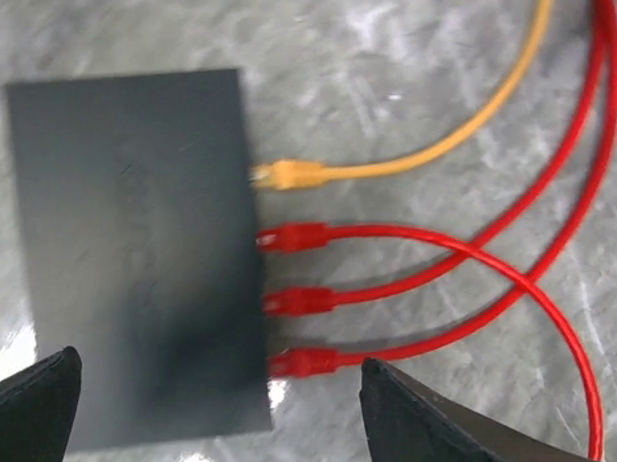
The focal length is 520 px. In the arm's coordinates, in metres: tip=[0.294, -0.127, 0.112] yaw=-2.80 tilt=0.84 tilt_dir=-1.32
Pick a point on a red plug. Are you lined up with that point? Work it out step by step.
Red plug: pixel (298, 236)
Where the gripper would land, going straight down: (210, 338)
Error right in the picture ≈ 0.039 m
Error up in the picture ≈ 0.045 m
Picture right, in the arm's axes = (cos(yaw), sin(yaw)) = (cos(-2.80), sin(-2.80)) = (-0.942, -0.335)
Picture up, in the arm's axes = (-sin(yaw), cos(yaw)) = (0.335, -0.942)
Move = error right × picture right + error up × picture up = 0.039 × (-0.942, -0.335) + 0.045 × (0.335, -0.942) = (-0.022, -0.055) m
New position = tip + move = (0.294, -0.127) + (-0.022, -0.055) = (0.272, -0.182) m
Length of the move = √((-0.022)² + (-0.055)²) = 0.059 m
Lined up (within 0.02 m)? 0.059 ≥ 0.02, so no
